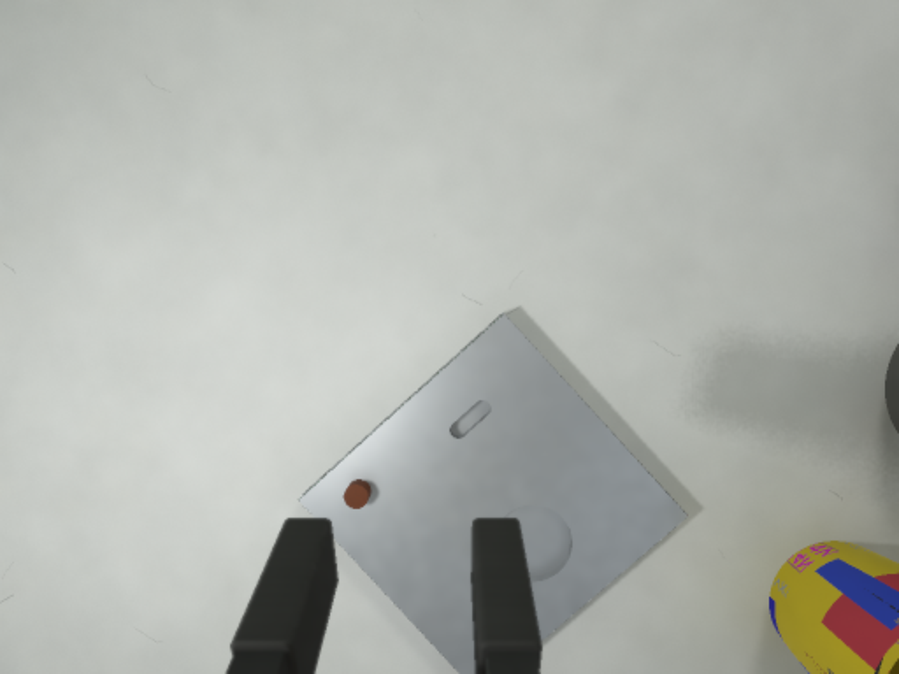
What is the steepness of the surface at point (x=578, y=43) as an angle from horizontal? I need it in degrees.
0
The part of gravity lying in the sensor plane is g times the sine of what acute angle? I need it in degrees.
3
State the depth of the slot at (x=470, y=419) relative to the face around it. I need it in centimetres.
0.6
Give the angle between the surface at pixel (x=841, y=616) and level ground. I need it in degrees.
87
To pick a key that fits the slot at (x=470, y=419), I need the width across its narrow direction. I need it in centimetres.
0.8
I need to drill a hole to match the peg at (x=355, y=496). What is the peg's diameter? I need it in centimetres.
1.2
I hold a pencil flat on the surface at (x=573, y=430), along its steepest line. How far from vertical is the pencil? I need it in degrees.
90
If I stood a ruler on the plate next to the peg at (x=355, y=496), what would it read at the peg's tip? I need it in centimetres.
0.7
